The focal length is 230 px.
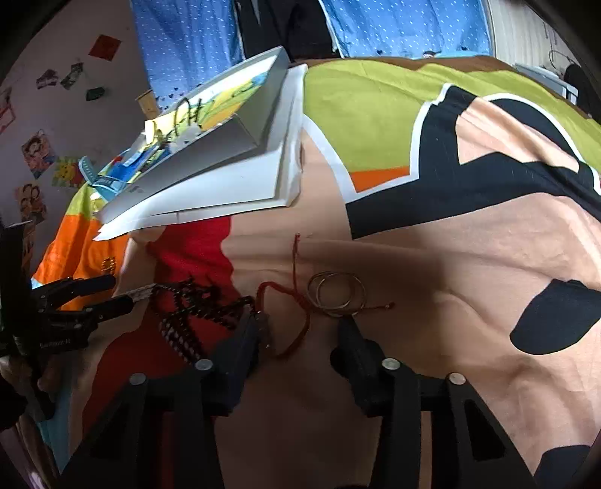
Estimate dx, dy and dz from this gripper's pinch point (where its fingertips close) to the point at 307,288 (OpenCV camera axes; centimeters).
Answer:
(0.5, -2.0, 1.0)

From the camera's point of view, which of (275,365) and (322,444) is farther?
(275,365)

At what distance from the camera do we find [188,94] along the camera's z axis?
318mm

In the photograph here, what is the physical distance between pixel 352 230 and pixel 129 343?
0.663 ft

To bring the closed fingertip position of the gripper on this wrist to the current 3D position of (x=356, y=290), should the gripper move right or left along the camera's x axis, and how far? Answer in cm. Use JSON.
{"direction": "right", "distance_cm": 3.3}

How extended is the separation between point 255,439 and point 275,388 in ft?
0.106

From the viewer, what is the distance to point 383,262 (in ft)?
0.433

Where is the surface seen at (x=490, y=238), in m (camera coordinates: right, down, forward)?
(0.127, -0.015, 0.111)

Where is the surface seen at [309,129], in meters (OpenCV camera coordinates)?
(0.012, -0.126, 0.195)

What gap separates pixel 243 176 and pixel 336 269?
0.386 ft

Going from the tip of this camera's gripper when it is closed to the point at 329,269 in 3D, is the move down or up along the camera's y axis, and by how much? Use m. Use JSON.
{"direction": "up", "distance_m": 0.032}

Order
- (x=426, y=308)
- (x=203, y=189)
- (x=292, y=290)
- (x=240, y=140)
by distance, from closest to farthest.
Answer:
(x=426, y=308), (x=292, y=290), (x=240, y=140), (x=203, y=189)

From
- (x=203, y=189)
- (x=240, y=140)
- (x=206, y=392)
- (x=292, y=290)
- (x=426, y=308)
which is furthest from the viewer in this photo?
(x=203, y=189)

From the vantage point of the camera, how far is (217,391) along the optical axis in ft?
0.223

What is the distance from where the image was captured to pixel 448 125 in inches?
5.72

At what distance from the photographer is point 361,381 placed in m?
0.073

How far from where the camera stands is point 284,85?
0.730 ft

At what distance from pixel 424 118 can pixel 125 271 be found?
14.01 inches

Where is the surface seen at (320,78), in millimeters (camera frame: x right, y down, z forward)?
(29, -219, 211)

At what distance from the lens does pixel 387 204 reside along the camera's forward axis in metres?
0.158

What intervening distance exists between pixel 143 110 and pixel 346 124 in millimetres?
1785

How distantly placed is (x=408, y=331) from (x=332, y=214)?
102 mm

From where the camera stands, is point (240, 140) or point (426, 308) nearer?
point (426, 308)

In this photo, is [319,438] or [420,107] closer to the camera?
[319,438]

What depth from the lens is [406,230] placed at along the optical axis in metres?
0.143

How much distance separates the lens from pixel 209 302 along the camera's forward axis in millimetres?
165

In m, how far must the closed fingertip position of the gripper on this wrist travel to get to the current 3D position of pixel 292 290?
0.024
